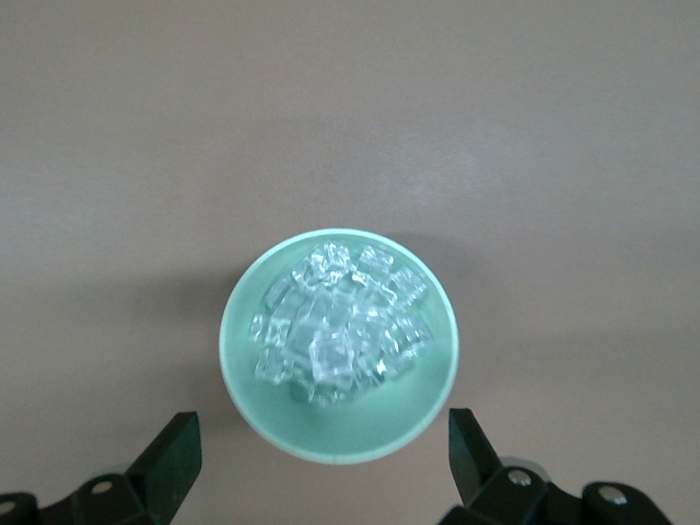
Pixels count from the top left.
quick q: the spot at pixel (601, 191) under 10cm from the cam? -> Nope.
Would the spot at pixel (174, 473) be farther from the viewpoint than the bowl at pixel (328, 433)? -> Nope.
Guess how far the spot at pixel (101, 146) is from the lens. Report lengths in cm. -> Roughly 28.2cm.
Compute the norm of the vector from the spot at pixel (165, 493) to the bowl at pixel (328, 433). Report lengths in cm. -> Roughly 14.9cm.
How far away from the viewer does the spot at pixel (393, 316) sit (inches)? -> Roughly 10.1in.
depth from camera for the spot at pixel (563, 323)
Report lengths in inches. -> Roughly 11.2in.
